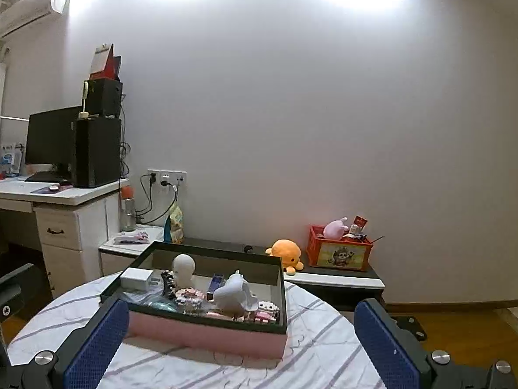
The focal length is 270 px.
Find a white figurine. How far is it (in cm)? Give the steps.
Position in the image: (234, 298)
Endpoints: (224, 283), (245, 313)
Apparent size = sqrt((245 - 224)^2 + (313 - 283)^2) = 37 px
Real size: about 5.4 cm
Distance from the camera = focal length * real size / apparent size = 270 * 5.4 / 37 = 39.4 cm
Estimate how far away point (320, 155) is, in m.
1.41
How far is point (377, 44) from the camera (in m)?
1.17
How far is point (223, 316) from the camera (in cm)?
37.3
